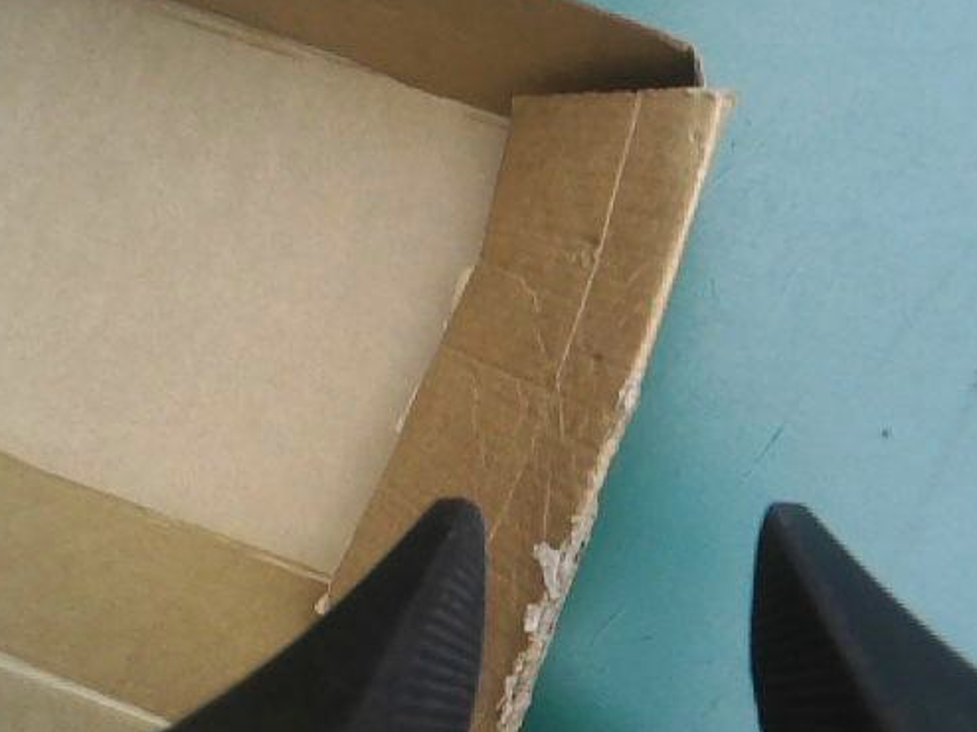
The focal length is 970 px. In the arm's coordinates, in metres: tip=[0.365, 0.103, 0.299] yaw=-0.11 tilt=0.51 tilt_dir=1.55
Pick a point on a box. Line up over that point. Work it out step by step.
Box: at (339, 196)
Where the gripper would land: (635, 500)
Offset right in the picture ≈ -0.106 m
Offset up in the picture ≈ 0.104 m
Picture right, in the arm's axes = (cos(yaw), sin(yaw)) = (cos(-0.11), sin(-0.11)) = (0.994, -0.110)
Picture up, in the arm's axes = (-sin(yaw), cos(yaw)) = (0.110, 0.994)
Move = offset right × picture right + offset up × picture up = -0.106 × (0.994, -0.110) + 0.104 × (0.110, 0.994) = (-0.094, 0.115) m
Target = tip + move = (0.365, 0.103) + (-0.094, 0.115) = (0.271, 0.218) m
Length of the move = √((-0.094)² + 0.115²) = 0.149 m
Lined up before moving (within 0.02 m)? 0.149 ≥ 0.02, so no
